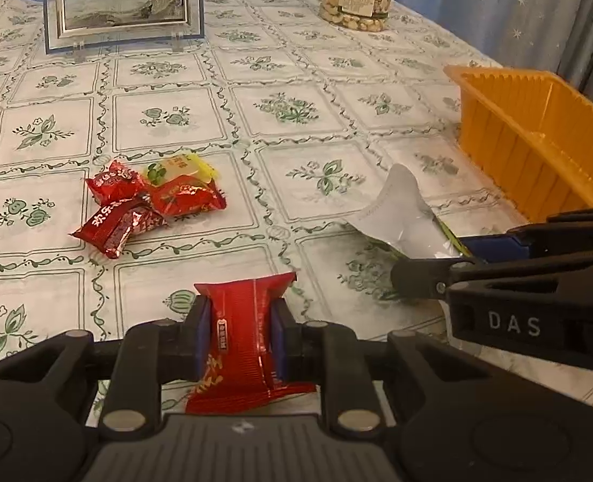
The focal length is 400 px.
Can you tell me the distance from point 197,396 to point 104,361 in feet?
0.20

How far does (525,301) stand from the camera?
0.348 feet

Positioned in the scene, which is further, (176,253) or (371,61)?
(371,61)

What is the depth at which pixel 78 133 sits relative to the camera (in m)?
0.26

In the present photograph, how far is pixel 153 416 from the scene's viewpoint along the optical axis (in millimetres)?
62

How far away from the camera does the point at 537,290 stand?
113mm

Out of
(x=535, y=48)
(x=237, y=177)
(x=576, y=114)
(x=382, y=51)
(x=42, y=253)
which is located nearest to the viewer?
(x=42, y=253)

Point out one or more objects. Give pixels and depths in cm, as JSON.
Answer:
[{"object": "red packet", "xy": [244, 342], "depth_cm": 14.0}]

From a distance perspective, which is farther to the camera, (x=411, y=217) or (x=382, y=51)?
(x=382, y=51)

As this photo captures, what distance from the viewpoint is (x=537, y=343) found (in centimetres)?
10.3

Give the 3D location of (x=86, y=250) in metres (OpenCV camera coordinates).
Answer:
(-0.114, 0.007, 0.199)

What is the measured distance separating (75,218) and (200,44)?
0.27 m

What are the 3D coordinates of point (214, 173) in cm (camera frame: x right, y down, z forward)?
(-5.3, -4.4, 25.3)

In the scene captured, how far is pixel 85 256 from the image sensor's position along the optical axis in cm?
19.6

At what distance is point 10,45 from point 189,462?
0.52 meters

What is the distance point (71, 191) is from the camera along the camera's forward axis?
22.4 centimetres

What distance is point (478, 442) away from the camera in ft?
0.18
